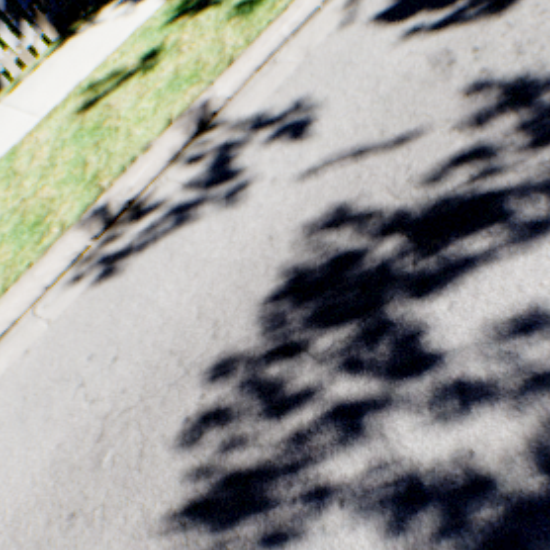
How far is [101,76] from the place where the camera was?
657cm

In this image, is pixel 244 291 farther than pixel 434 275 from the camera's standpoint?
Yes

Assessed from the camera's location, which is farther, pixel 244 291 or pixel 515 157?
pixel 244 291

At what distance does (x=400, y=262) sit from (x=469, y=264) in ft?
1.26

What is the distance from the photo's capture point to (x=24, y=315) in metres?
4.79

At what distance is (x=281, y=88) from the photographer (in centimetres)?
504

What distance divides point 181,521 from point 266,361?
35.1 inches

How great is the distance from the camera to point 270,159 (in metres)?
4.50

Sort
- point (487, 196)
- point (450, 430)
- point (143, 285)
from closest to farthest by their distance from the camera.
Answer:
point (450, 430)
point (487, 196)
point (143, 285)

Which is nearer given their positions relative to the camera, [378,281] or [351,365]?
[351,365]

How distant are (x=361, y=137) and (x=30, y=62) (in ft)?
16.7

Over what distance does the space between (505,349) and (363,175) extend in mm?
1623

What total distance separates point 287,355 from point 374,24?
114 inches

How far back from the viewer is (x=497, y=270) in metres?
2.90

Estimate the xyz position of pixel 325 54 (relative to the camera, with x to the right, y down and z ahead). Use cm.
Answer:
(42, -161, 503)

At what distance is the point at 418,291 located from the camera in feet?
10.1

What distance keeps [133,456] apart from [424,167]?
2242 millimetres

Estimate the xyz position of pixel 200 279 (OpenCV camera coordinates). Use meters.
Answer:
(-0.43, 0.05, 4.02)

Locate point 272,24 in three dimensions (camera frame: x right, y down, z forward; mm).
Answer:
(28, -1953, 5502)

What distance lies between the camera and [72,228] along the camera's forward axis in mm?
4981

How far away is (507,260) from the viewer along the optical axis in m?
2.91

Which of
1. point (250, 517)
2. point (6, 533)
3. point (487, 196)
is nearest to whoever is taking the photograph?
point (250, 517)

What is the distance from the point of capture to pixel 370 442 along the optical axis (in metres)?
2.65
